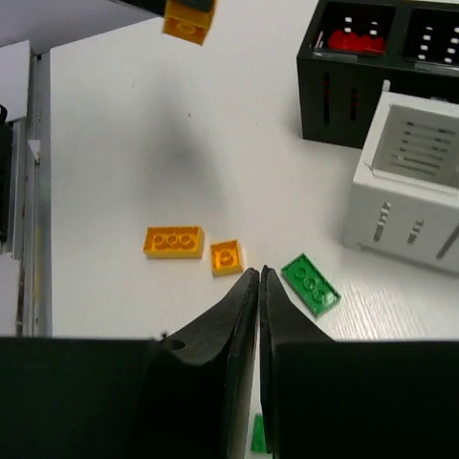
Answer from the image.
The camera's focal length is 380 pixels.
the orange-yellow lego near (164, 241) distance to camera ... 42.9 centimetres
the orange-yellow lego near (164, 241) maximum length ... 6.9 centimetres
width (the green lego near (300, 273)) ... 3.2 centimetres
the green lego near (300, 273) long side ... 6.6 centimetres
